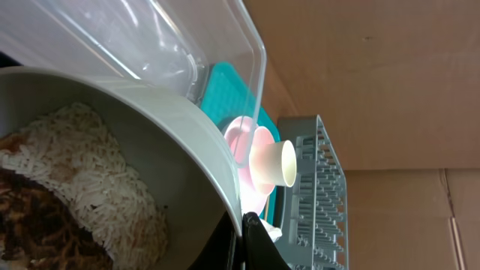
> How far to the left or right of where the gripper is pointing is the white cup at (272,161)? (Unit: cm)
right 5.0 centimetres
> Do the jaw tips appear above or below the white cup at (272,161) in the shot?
below
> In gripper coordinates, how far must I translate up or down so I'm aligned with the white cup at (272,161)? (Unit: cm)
down 13.4 centimetres
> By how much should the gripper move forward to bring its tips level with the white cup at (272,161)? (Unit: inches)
10.1 inches
